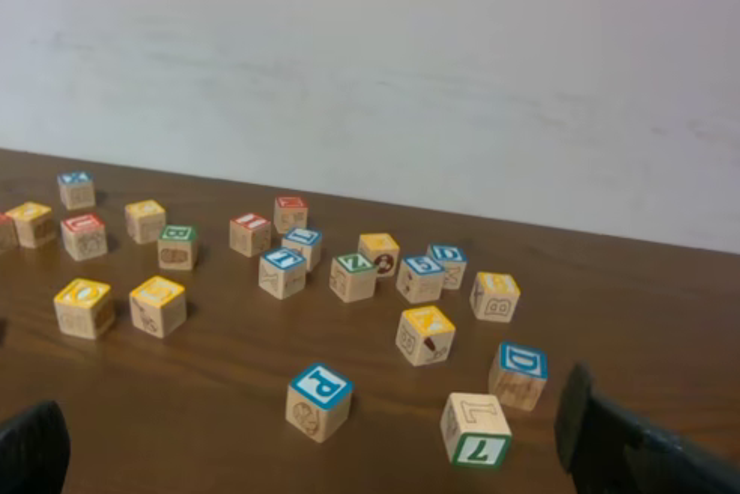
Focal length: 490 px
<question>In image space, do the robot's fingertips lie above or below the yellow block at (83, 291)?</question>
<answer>below</answer>
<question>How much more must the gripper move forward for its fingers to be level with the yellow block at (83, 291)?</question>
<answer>24cm</answer>
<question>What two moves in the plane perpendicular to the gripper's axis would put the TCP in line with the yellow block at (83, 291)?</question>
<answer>17cm left and 9cm down</answer>
